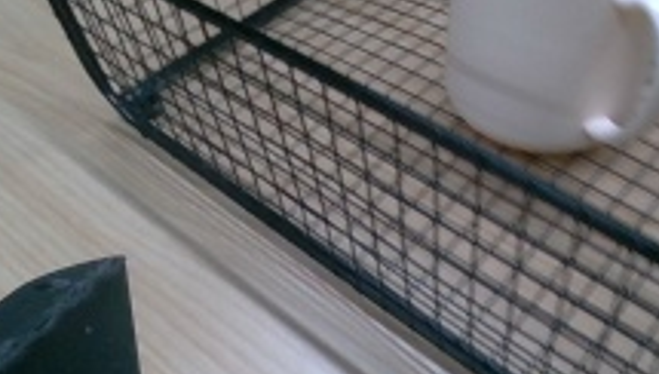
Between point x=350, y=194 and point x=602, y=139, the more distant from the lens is point x=350, y=194.
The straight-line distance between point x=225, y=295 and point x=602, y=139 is 15.4cm.
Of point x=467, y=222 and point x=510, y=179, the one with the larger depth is point x=467, y=222.
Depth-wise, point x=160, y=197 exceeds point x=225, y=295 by 4.3cm.
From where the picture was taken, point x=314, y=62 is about 18.1cm away.
